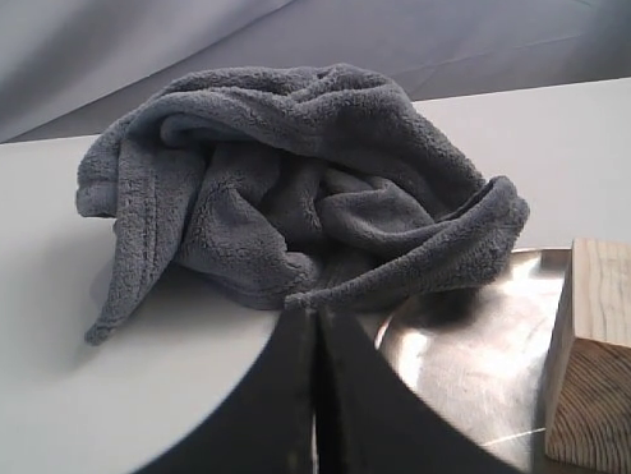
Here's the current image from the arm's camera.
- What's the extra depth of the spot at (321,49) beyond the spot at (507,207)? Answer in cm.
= 71.2
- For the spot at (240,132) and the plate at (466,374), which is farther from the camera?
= spot at (240,132)
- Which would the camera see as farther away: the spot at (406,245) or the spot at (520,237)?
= spot at (520,237)
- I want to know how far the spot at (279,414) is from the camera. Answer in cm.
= 8.0
